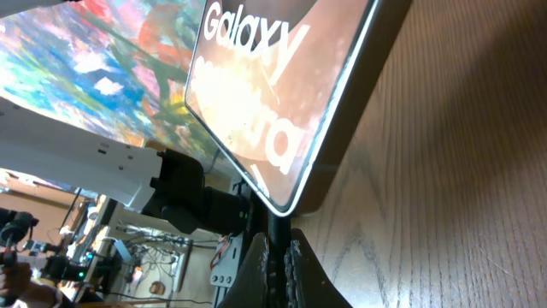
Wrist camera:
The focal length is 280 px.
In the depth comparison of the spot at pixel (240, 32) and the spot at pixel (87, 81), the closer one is the spot at pixel (240, 32).
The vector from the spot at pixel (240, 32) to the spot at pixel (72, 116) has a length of 5.7 feet.
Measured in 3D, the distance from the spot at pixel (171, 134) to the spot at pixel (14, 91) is 2.5 feet.
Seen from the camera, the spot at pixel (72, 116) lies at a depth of 4.8 feet.
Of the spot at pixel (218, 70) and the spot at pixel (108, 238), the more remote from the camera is the spot at pixel (108, 238).
